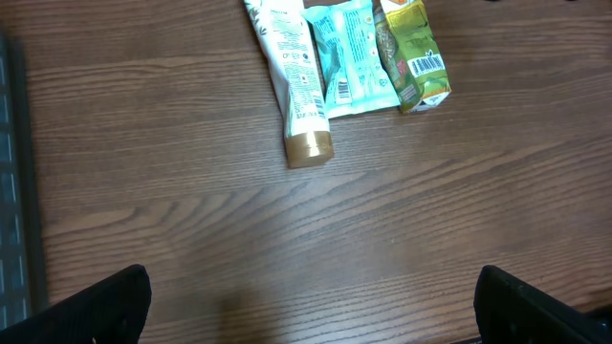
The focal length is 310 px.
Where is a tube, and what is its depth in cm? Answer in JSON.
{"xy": [279, 23], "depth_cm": 32.9}
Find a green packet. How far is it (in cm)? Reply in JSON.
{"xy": [413, 61], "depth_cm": 31.7}
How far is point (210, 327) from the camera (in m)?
0.321
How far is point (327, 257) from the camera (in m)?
0.342
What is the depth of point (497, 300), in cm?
7.8
